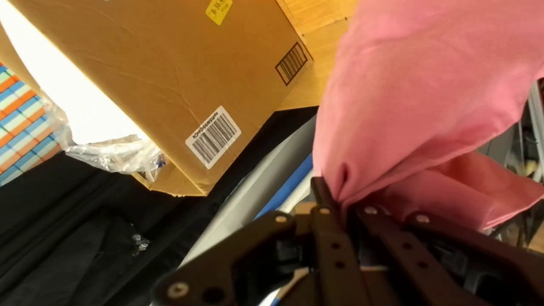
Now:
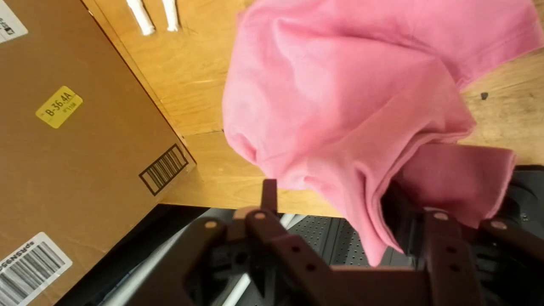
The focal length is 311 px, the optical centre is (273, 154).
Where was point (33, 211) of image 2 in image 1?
[214, 90]
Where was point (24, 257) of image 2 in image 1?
[213, 123]
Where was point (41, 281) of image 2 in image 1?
[225, 142]
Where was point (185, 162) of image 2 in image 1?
[305, 59]
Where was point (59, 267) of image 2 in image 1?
[234, 133]
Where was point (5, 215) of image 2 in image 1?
[199, 90]
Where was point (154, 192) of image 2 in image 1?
[286, 83]
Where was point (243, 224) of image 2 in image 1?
on the gripper
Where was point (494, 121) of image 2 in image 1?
out of view
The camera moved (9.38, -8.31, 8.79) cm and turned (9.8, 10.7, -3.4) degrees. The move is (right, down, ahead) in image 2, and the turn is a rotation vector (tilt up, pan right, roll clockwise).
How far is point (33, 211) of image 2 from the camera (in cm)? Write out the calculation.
Same point in image 1: (214, 90)
Lens distortion: small
Corrected for the turn = (214, 90) rotated by (-9.8, -10.7, 3.4) degrees = (155, 137)
Disparity in x = 155 - 33 = 122 px
Pixels from centre = 155 - 273 = -118 px
Depth = (focal length * move right - pixels from centre * move ahead) / disparity = (311 * 9.38 - (-118) * 8.79) / 122 = (2917.18 - (-1037.22)) / 122 = 3954.4 / 122 = 32.4 cm
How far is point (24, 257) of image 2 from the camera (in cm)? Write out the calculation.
Same point in image 1: (213, 123)
Lens distortion: small
Corrected for the turn = (213, 123) rotated by (-9.8, -10.7, 3.4) degrees = (150, 171)
Disparity in x = 150 - 24 = 126 px
Pixels from centre = 150 - 273 = -123 px
Depth = (focal length * move right - pixels from centre * move ahead) / disparity = (311 * 9.38 - (-123) * 8.79) / 126 = (2917.18 - (-1081.17)) / 126 = 3998.35 / 126 = 31.7 cm
